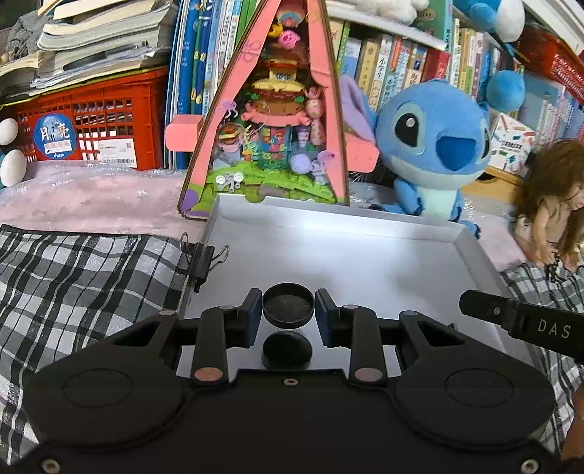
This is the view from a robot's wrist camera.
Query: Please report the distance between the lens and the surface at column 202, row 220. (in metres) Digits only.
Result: 0.278
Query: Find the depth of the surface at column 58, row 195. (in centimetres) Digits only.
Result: 25.3
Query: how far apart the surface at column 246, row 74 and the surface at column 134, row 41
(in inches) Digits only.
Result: 6.5
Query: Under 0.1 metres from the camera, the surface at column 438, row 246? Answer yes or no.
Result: No
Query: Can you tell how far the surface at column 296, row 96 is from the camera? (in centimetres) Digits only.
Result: 22.4
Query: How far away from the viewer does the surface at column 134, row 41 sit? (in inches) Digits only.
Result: 8.3
